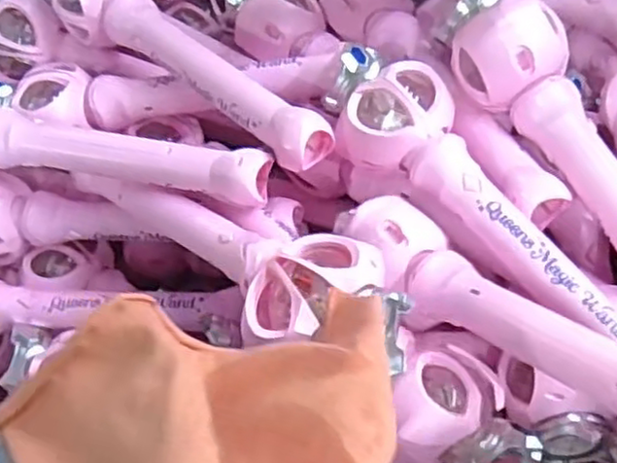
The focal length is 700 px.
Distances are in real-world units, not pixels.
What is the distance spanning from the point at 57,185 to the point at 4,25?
0.172 m

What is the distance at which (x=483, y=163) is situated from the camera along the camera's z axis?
1.849 feet

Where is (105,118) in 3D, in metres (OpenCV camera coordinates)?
(-0.194, -0.107, 0.659)

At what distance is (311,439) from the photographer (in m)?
0.341

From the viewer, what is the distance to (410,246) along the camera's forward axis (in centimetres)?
53.6

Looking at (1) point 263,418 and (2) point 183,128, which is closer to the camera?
(1) point 263,418

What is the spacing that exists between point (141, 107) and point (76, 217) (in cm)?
12.1

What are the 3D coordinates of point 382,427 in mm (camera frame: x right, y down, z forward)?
(37, 101, 354)

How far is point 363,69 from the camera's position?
585 mm

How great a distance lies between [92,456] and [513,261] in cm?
32.9

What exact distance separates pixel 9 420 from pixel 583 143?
17.64 inches

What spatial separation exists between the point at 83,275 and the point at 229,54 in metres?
0.268

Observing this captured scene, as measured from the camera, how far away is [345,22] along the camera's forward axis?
0.694m

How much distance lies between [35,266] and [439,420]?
429 mm

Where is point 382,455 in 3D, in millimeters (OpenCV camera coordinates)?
(37, 113, 347)

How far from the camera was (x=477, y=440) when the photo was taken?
49.4 cm

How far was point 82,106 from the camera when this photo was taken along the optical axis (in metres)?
0.661

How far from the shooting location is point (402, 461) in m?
0.474

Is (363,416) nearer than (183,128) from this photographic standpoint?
Yes

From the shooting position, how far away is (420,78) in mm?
572
